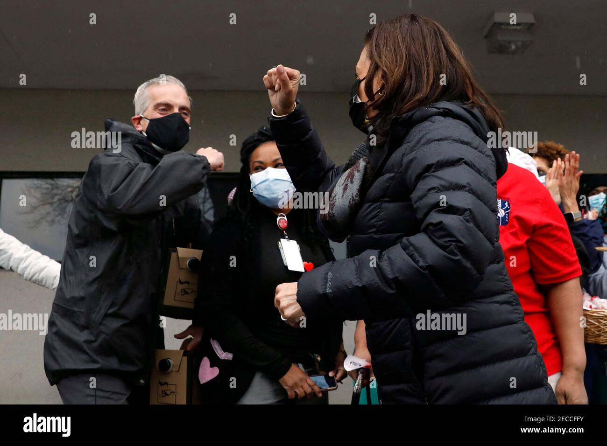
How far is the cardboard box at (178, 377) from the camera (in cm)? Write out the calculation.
Opposite edges: (175, 349), (175, 404)
True span ≈ 26.7 cm
Span in the image = 404 − 349 = 55 px
Focal length ≈ 620 px
Distance = focal length × true span ÷ span in the image = 620 × 26.7 ÷ 55 = 301.0 cm
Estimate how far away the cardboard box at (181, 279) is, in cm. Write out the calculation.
Opposite edges: (187, 248), (176, 319)
True span ≈ 36.6 cm
Span in the image = √((187 − 176)² + (319 − 248)²) = 72 px
Distance = focal length × true span ÷ span in the image = 620 × 36.6 ÷ 72 = 315.2 cm
